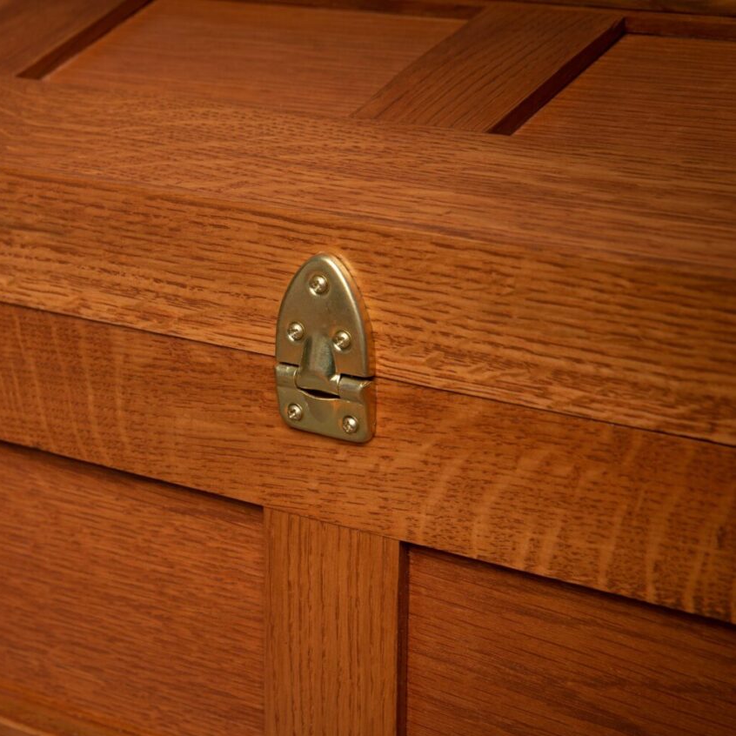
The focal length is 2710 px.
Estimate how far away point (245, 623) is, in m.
1.316
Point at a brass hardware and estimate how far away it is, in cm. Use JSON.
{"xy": [324, 354], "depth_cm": 122.4}
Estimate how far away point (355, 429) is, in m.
1.231
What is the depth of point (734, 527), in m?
1.136
